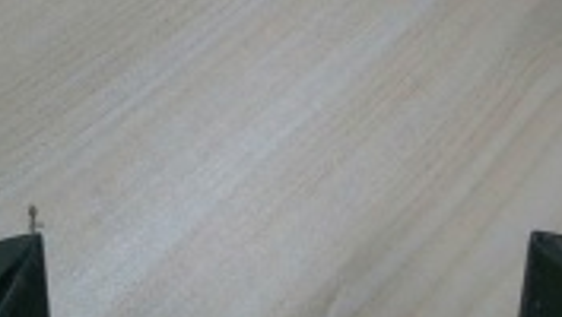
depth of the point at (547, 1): 7.2 in
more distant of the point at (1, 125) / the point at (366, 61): the point at (366, 61)
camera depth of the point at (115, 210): 5.2 in
